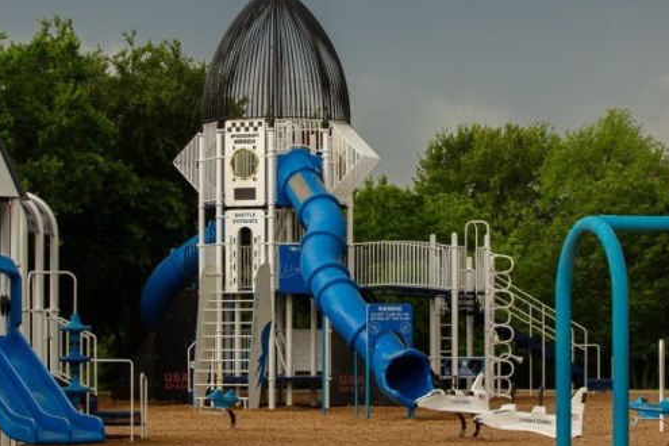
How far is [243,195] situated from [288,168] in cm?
126

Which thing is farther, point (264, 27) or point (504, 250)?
point (504, 250)

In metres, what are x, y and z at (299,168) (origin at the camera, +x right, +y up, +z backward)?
(-0.78, 1.21, -41.23)

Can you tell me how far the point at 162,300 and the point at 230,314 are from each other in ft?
10.5

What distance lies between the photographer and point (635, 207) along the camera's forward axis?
65.7 metres

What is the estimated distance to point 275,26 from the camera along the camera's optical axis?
43.1 metres

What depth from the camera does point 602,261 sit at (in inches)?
2352

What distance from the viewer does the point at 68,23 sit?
5113cm

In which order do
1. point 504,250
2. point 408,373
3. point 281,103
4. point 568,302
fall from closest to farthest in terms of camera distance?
point 568,302 → point 408,373 → point 281,103 → point 504,250

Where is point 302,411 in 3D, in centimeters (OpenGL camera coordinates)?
(-68, -394, -3906)

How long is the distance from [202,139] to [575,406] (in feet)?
77.5

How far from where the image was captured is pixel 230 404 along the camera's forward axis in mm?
32240

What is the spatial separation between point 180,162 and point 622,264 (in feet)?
97.5

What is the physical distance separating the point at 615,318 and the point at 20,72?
34824mm

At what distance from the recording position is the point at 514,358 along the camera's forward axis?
40553 millimetres

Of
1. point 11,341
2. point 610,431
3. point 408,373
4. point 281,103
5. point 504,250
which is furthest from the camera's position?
point 504,250

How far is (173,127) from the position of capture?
170 feet

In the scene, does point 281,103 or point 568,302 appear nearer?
point 568,302

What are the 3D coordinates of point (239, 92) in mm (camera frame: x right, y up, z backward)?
(-2170, 2991, -42598)

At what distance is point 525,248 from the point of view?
73835 millimetres

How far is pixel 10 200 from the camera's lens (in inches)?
1029

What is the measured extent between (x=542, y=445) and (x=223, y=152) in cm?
1647

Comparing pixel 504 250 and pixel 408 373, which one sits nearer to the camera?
pixel 408 373
